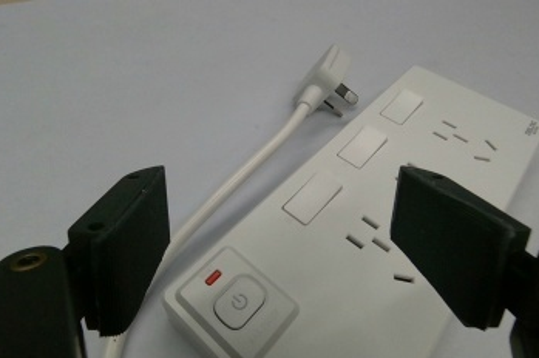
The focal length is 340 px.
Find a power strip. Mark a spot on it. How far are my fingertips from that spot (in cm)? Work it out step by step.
Where the fingertips would meet: at (289, 191), depth ≈ 11.2 cm
Power strip: at (306, 297), depth ≈ 12.7 cm
Forward = object depth − fingertip depth = 12.7 − 11.2 = 1.5 cm
Right of the fingertips ≈ 0.8 cm
Down from the fingertips ≈ 4.0 cm
Straight-line distance = √(forward² + right² + down²) = √(1.5² + 0.8² + 4.0²) = 4.3 cm
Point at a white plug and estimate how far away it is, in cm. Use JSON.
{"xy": [322, 82], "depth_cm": 20.1}
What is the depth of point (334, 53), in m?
0.208
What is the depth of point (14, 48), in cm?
25.5
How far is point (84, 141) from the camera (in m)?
0.203
